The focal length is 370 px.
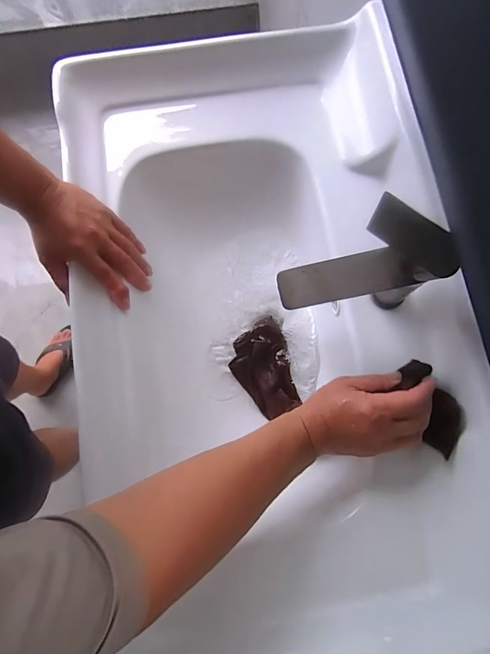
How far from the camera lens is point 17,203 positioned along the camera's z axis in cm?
39.7

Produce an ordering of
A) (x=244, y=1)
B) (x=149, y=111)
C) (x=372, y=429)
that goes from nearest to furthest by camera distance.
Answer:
(x=372, y=429), (x=149, y=111), (x=244, y=1)

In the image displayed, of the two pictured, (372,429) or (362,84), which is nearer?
(372,429)

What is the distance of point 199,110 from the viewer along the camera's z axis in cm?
57.7

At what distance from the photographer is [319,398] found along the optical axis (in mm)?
415

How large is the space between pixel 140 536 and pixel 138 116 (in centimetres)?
57.5

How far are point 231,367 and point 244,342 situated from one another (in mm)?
45

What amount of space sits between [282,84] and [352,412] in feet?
1.61

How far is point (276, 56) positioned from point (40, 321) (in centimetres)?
121.2

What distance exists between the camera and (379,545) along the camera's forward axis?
457mm

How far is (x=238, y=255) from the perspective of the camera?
0.62 m

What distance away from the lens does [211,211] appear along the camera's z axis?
61.7cm

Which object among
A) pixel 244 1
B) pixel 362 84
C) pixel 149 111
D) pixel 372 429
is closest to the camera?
pixel 372 429

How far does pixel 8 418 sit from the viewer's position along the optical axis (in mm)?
622

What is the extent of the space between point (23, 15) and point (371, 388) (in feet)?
6.13

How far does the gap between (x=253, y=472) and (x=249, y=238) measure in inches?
15.44

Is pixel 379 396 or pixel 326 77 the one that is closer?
pixel 379 396

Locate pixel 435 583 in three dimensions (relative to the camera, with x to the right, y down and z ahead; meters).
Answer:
(0.217, 0.292, 0.419)

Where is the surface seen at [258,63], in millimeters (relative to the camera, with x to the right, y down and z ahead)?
(21, -396, 552)

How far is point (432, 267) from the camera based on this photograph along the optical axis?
13.74 inches

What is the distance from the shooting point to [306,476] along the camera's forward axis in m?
0.50

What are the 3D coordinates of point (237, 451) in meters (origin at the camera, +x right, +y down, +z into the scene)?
(-0.008, 0.125, 0.368)

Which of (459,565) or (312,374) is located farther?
(312,374)
